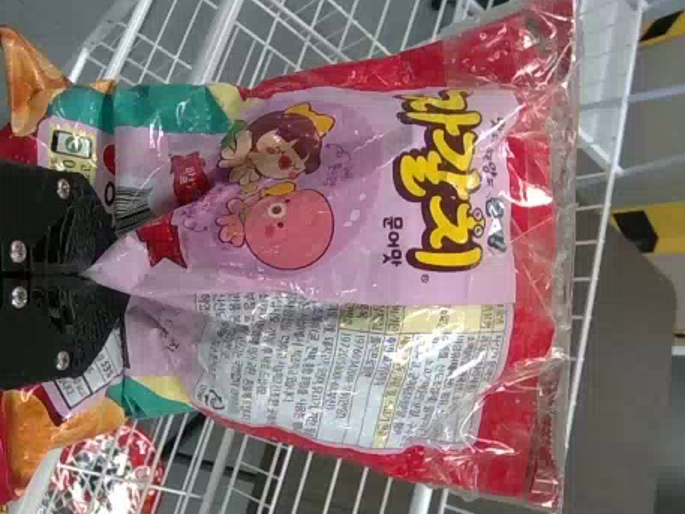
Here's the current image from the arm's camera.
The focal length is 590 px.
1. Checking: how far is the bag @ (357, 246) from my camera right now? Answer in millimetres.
163 millimetres
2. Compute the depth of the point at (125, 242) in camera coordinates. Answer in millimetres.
162 millimetres
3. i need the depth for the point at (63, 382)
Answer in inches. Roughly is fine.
7 inches
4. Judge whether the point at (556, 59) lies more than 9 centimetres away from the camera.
yes
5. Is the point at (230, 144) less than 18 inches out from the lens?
yes
